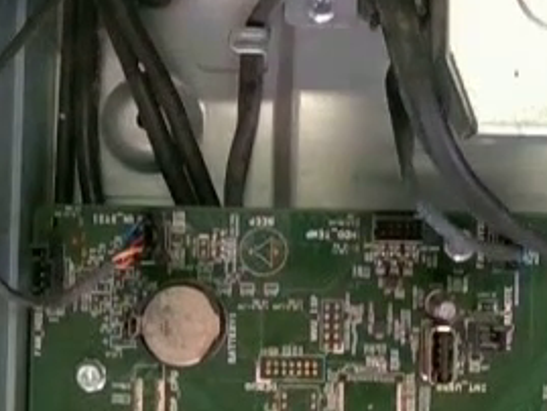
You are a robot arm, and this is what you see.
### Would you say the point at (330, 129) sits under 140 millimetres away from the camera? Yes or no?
no

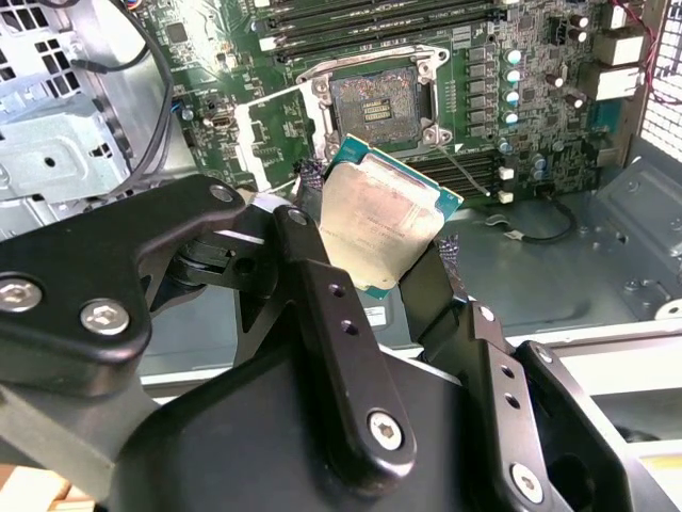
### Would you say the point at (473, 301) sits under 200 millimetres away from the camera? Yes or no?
yes

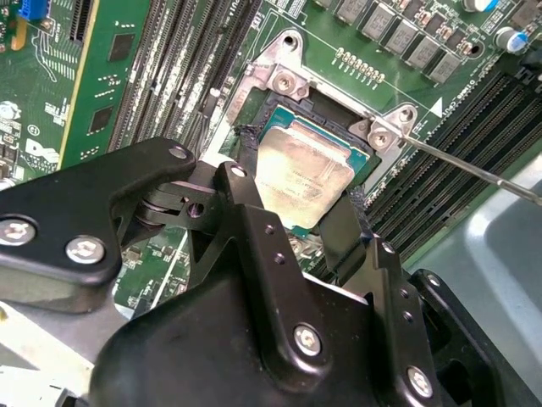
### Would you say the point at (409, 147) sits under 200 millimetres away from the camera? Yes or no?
yes

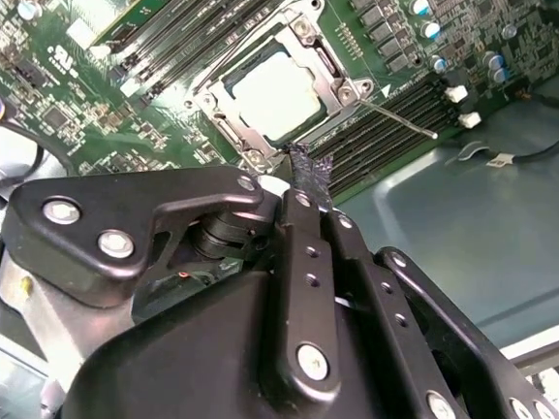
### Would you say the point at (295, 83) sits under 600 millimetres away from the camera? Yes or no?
yes

